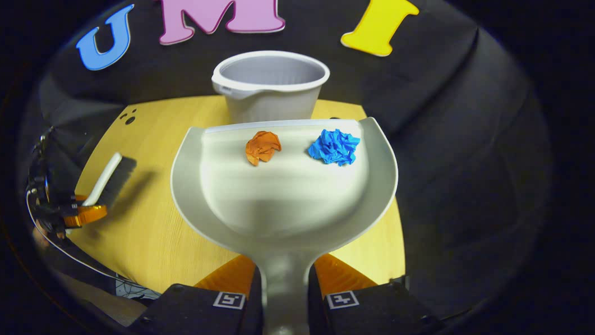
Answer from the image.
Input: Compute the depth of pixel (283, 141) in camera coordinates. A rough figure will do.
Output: 183 mm
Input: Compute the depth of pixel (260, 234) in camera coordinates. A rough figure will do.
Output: 147 mm
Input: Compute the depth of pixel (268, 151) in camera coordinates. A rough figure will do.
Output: 177 mm
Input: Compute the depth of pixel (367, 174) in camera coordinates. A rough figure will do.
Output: 172 mm
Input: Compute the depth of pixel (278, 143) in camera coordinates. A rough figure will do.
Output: 180 mm
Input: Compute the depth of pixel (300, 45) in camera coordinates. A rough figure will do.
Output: 354 mm
